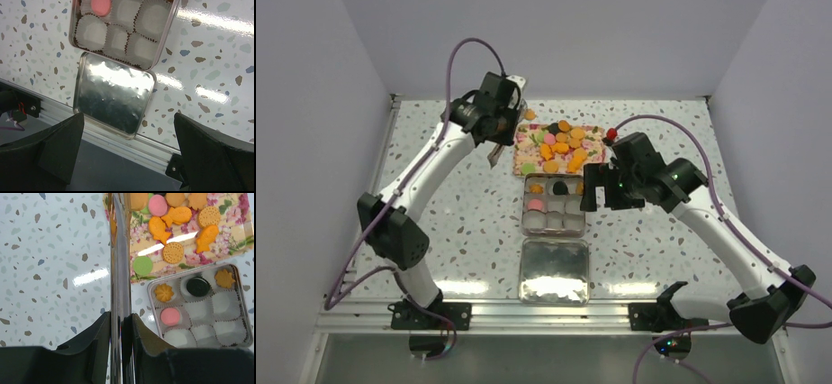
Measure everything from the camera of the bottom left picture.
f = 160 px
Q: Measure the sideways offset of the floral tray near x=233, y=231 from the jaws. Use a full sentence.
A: Centering the tool tip on the floral tray near x=233, y=231 calls for a sideways translation of 0.243 m right.
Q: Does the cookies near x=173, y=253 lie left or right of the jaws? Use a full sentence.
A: Relative to the end effector, the cookies near x=173, y=253 falls on the right.
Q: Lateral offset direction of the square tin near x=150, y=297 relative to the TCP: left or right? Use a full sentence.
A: To center on the square tin near x=150, y=297, the arm must translate right.
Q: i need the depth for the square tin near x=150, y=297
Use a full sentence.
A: In this image, the depth of the square tin near x=150, y=297 is roughly 0.349 m.
